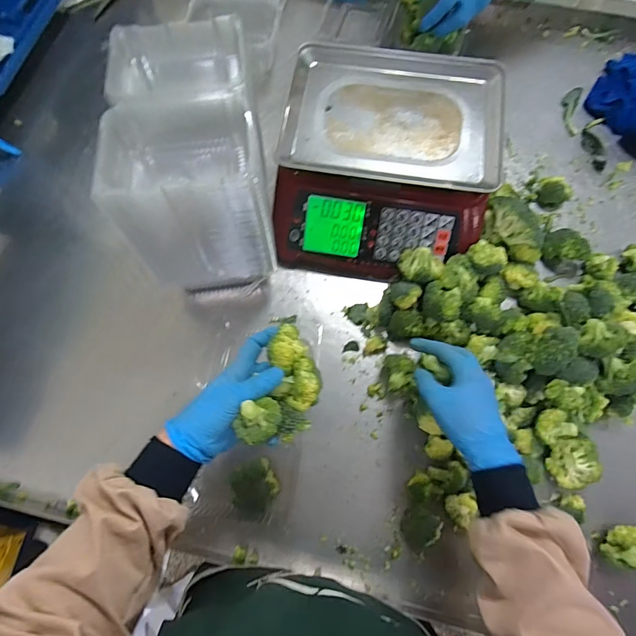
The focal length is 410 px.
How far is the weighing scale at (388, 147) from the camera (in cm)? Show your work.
Endpoints: (388, 48), (388, 281)
Physical size ≈ 37.7 cm
Apparent size = 281 − 48 = 233 px
Depth = focal length × physical size / apparent size = 410 × 37.7 / 233 = 66.3 cm
